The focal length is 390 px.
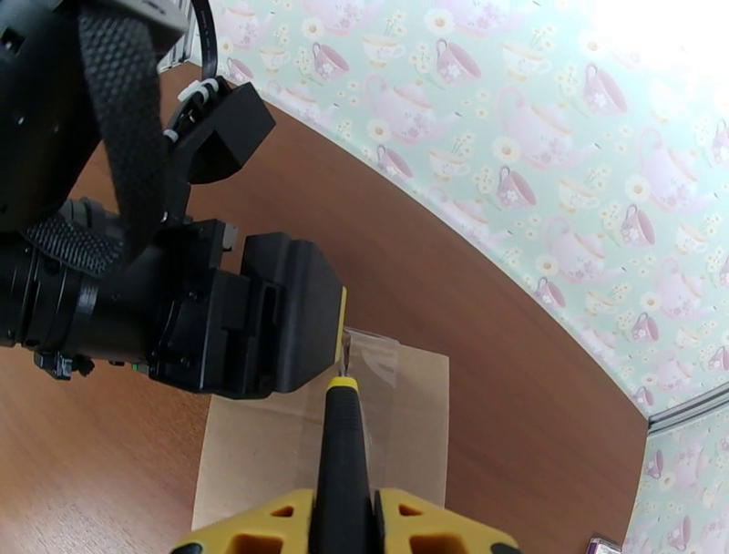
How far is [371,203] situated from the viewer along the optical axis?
50.0 cm

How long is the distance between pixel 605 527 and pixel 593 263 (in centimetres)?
41.0

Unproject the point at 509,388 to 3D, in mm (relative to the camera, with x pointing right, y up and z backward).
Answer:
(199, -103, -447)

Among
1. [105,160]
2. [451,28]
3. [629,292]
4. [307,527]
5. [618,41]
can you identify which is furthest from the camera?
[629,292]

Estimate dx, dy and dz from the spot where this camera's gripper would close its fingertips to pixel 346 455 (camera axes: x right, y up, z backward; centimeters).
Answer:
(-0.4, 1.0, -0.7)

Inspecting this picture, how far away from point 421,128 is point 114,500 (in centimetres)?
57.0

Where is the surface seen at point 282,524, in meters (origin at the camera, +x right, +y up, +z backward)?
(-0.014, -0.045, -0.069)

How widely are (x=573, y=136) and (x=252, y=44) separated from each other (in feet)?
1.659

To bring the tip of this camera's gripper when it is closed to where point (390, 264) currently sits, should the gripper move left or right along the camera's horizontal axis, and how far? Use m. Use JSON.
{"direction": "right", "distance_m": 0.045}

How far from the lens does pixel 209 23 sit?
142 millimetres

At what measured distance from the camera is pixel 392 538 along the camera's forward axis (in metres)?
0.064

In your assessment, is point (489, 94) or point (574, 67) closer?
point (574, 67)

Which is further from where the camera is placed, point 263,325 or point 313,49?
point 313,49

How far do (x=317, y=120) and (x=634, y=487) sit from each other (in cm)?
83.0

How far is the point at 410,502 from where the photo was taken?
0.078m

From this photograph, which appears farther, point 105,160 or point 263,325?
point 105,160

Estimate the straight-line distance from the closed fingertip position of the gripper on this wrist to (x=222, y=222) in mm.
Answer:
99

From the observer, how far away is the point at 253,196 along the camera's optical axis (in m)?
0.440

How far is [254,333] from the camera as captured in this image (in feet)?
0.434

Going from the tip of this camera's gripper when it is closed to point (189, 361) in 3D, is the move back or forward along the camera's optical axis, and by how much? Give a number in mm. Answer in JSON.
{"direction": "forward", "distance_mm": 31}

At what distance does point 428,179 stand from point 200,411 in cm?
44.2

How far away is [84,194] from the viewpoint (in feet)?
1.186

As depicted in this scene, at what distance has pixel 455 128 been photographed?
1.520 feet

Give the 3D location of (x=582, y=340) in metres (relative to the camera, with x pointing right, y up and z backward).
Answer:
(0.403, -0.059, -0.576)

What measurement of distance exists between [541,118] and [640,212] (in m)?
0.183

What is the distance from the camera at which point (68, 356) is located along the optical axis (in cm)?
10.1

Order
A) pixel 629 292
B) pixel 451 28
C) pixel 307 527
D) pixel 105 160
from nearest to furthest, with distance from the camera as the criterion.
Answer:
pixel 307 527, pixel 451 28, pixel 105 160, pixel 629 292
